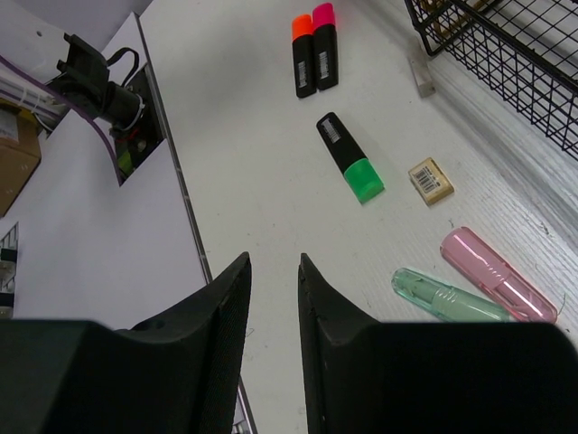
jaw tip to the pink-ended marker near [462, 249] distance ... 0.172 m
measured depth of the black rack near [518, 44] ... 0.174 m
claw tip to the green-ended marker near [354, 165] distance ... 0.200 m
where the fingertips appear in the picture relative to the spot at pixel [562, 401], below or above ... Above
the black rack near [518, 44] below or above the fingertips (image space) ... Above
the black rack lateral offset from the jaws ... Right by 0.120 m
